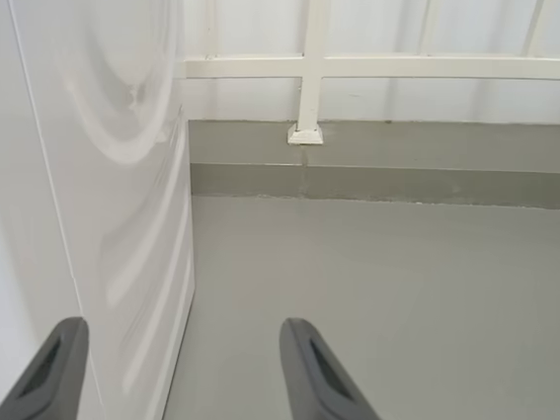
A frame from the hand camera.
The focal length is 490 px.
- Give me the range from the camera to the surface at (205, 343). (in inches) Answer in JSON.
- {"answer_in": 24.1}
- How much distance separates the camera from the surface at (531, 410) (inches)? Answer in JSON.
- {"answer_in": 22.4}
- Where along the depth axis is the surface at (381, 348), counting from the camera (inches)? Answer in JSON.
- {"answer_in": 25.0}
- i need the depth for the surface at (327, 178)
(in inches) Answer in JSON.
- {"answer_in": 37.4}
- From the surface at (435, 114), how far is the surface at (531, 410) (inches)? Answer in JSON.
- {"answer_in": 27.4}
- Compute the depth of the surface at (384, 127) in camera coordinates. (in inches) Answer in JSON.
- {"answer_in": 43.6}
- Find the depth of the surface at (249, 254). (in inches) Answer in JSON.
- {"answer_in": 31.0}
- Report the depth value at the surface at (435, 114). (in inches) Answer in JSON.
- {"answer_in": 44.3}
